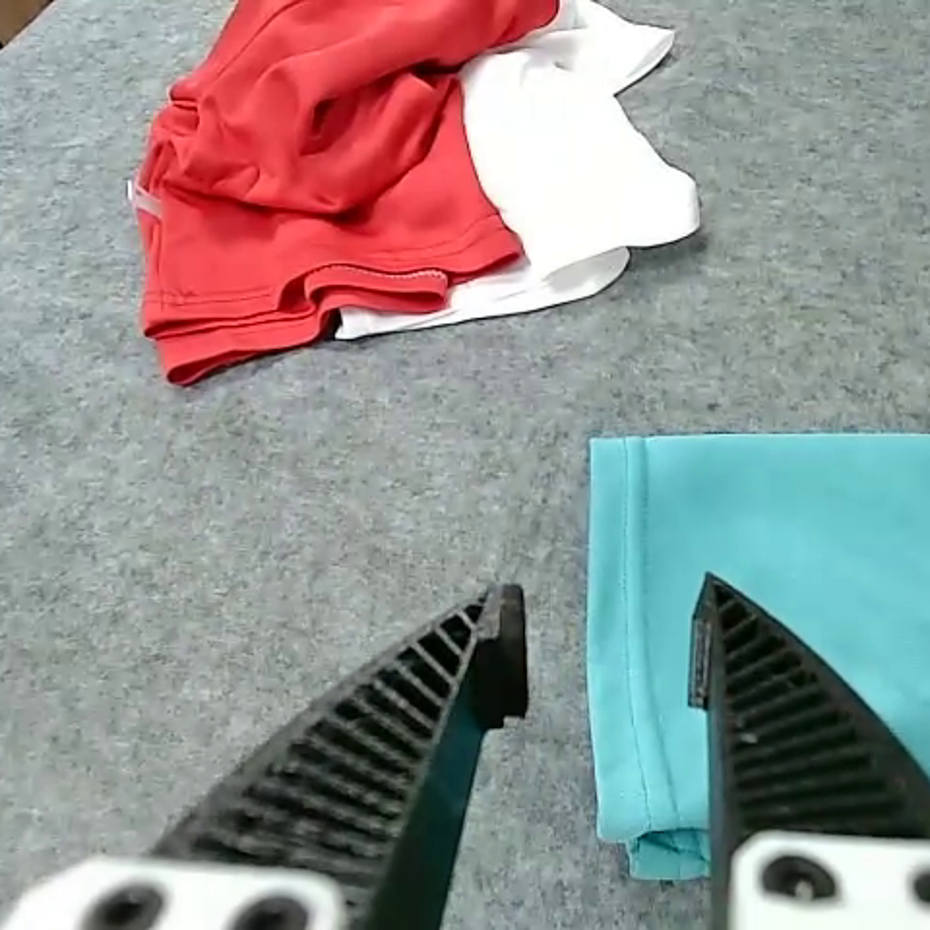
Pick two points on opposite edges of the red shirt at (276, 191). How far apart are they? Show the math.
Real span ~ 16.8 cm
Opposite edges: (148, 191), (481, 191)
Span in the image = 481 - 148 = 333 px
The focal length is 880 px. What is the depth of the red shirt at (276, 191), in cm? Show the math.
Distance from the camera = focal length * real span / span in the image = 880 * 16.8 / 333 = 44.4 cm
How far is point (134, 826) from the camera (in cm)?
28.5
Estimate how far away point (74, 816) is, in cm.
29.2
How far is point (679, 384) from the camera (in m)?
0.361
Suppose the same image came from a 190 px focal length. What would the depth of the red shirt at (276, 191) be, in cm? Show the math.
Distance from the camera = focal length * real span / span in the image = 190 * 16.8 / 333 = 9.6 cm
